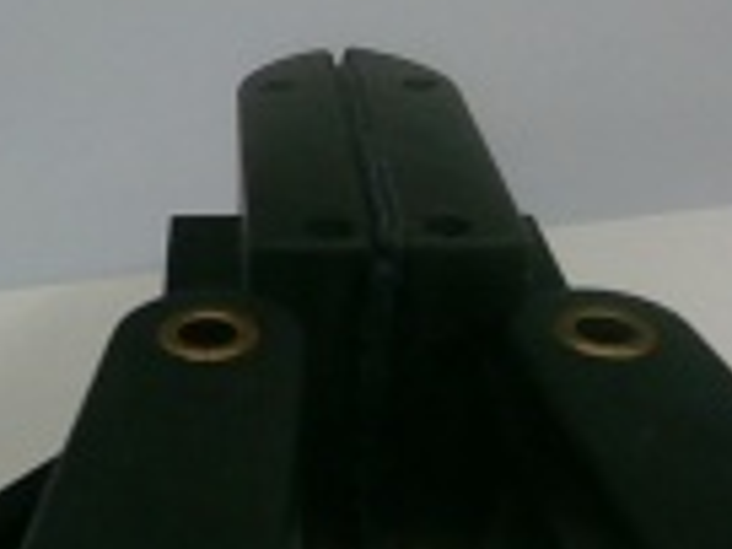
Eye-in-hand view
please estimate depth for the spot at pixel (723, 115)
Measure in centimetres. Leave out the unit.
22.2
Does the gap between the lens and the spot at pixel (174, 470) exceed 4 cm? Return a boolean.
true
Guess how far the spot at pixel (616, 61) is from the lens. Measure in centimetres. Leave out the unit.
22.7
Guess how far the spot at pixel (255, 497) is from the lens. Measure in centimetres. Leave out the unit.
6.4
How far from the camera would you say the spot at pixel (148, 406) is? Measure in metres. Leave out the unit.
0.070
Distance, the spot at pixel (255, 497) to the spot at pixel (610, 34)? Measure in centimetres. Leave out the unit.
18.3
